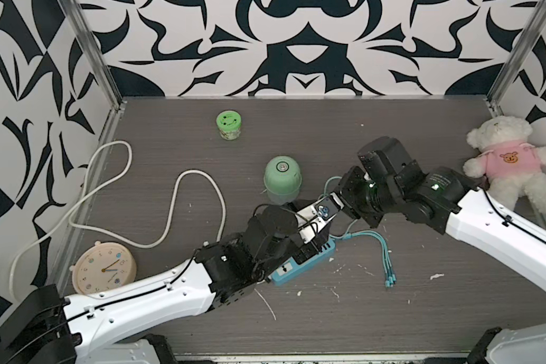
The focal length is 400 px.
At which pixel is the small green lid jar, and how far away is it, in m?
(228, 121), 1.098 m
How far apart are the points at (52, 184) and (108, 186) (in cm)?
12.4
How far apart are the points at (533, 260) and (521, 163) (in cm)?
59.3
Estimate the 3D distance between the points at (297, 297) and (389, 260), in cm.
22.3
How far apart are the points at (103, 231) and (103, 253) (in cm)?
7.0
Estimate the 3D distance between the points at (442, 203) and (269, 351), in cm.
49.0
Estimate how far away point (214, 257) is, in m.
0.578
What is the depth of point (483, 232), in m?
0.496
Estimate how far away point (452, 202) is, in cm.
52.4
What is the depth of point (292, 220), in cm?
59.4
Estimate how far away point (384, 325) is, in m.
0.819
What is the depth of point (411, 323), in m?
0.830
